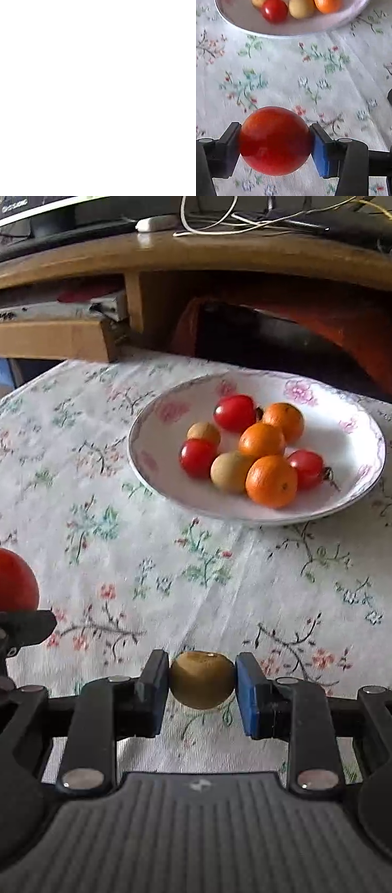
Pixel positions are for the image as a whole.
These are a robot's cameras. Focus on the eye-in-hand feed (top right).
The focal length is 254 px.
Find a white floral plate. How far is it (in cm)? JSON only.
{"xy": [358, 1], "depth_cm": 24.7}
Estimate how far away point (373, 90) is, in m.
0.214
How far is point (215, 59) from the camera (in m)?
0.262
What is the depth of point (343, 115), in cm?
20.7
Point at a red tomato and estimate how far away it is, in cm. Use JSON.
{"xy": [274, 140], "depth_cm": 12.5}
